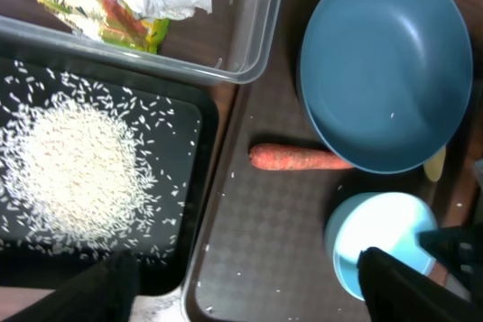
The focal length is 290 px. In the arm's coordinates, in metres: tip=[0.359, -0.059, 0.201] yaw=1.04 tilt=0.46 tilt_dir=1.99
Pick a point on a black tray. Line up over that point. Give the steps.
Black tray: at (15, 267)
Spot straight below the gripper: (186, 176)
Error right in the picture: about -0.148 m
Error up in the picture: about -0.074 m
Picture right, in the arm's axes = (cos(yaw), sin(yaw)) = (cos(1.04), sin(1.04)) = (0.506, 0.862)
Picture up, in the arm's axes = (-sin(yaw), cos(yaw)) = (-0.862, 0.506)
Move = error right * picture right + error up * picture up = -0.148 * (0.506, 0.862) + (-0.074) * (-0.862, 0.506) = (-0.011, -0.165) m
Target = tip + move = (0.359, -0.059) + (-0.011, -0.165) = (0.348, -0.224) m
Length of the move = sqrt((-0.011)^2 + (-0.165)^2) = 0.165 m
Lined up to begin with (within 0.02 m)? 0.165 >= 0.02, so no
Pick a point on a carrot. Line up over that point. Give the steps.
Carrot: at (273, 156)
Spot straight below the gripper: (186, 176)
Error right in the picture: about 0.080 m
Error up in the picture: about 0.022 m
Picture right, in the arm's axes = (cos(yaw), sin(yaw)) = (cos(1.04), sin(1.04)) = (0.506, 0.862)
Picture up, in the arm's axes = (-sin(yaw), cos(yaw)) = (-0.862, 0.506)
Move = error right * picture right + error up * picture up = 0.080 * (0.506, 0.862) + 0.022 * (-0.862, 0.506) = (0.022, 0.080) m
Target = tip + move = (0.359, -0.059) + (0.022, 0.080) = (0.381, 0.021) m
Length of the move = sqrt(0.022^2 + 0.080^2) = 0.083 m
Lined up to begin with (within 0.02 m)? 0.083 >= 0.02, so no
